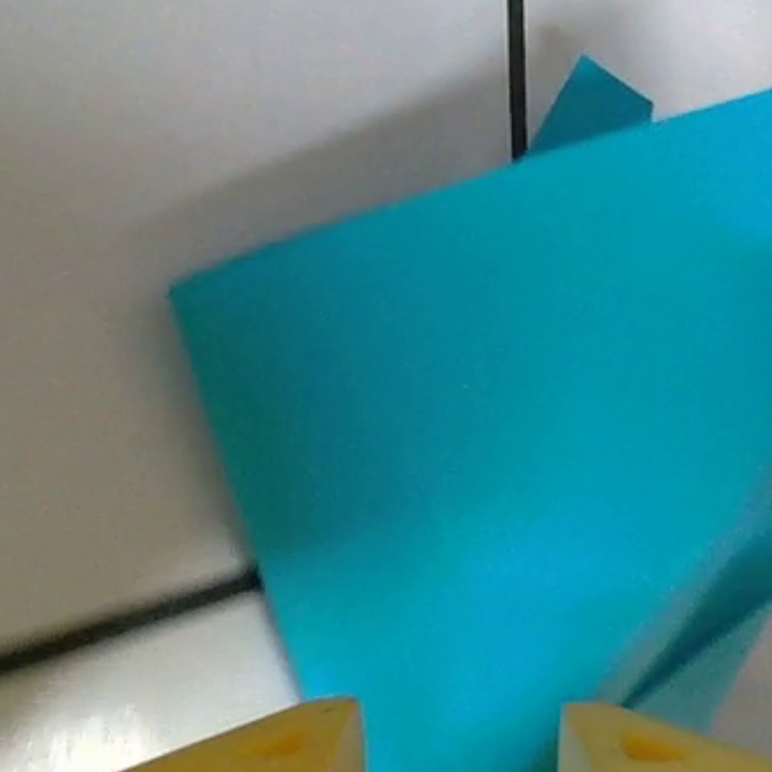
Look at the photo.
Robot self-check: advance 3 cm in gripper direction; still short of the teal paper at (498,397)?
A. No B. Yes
B
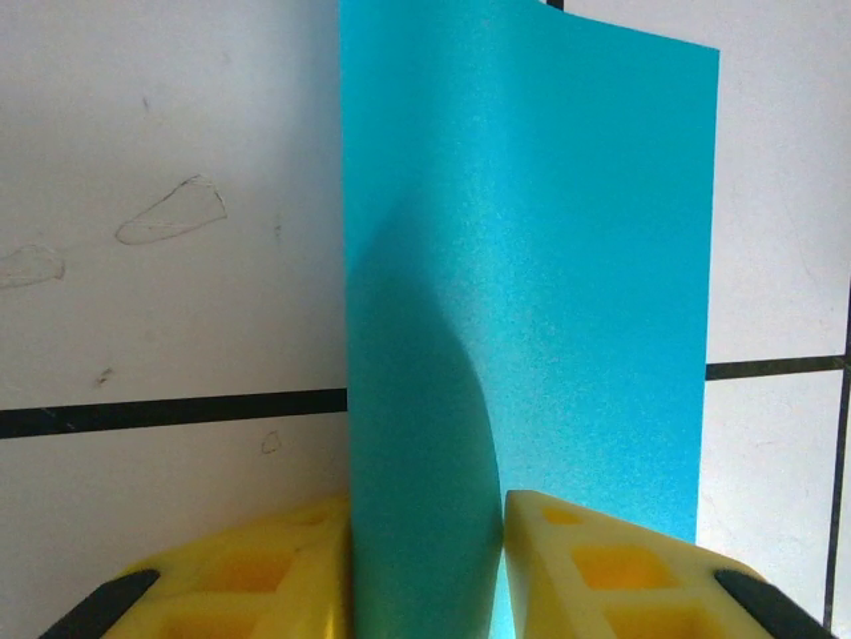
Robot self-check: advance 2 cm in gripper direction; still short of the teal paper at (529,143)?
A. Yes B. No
A
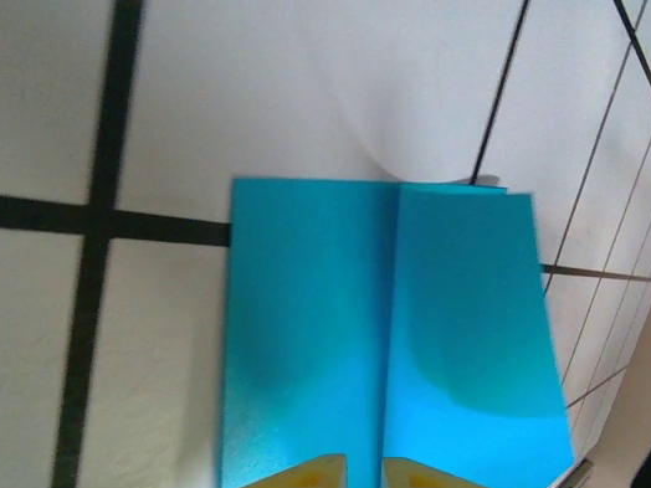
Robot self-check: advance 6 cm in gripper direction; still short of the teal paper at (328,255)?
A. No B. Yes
A
